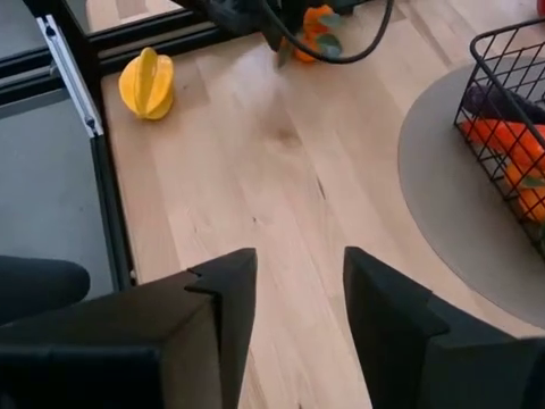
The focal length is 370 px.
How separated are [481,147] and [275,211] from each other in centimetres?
27.1

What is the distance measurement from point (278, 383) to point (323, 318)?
0.250ft

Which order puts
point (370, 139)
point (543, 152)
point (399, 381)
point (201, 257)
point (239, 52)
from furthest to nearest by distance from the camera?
point (239, 52) > point (370, 139) > point (201, 257) > point (543, 152) > point (399, 381)

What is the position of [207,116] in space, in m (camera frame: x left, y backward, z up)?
(0.089, -0.502, 0.120)

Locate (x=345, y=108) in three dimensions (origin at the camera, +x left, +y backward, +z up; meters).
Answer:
(-0.099, -0.499, 0.129)

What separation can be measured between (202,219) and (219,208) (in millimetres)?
24

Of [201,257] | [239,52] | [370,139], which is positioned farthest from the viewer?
[239,52]

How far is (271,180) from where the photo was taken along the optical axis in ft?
1.494

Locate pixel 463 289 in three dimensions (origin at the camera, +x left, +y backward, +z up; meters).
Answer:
(-0.201, -0.389, -0.089)

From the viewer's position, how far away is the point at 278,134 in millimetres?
485

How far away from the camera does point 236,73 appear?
1.752 ft

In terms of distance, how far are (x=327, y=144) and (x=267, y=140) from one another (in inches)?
3.06

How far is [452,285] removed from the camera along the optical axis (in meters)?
0.391

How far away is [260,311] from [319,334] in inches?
2.54

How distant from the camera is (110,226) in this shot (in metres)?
0.436

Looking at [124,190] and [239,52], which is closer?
[124,190]

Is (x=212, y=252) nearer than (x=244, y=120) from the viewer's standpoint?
Yes

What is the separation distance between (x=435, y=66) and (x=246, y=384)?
0.481 m

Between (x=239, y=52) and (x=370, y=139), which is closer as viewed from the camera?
(x=370, y=139)

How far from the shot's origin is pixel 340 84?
0.517 meters

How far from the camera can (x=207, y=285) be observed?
69 millimetres

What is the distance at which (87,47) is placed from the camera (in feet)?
1.661

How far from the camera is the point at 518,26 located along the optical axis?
37.9cm
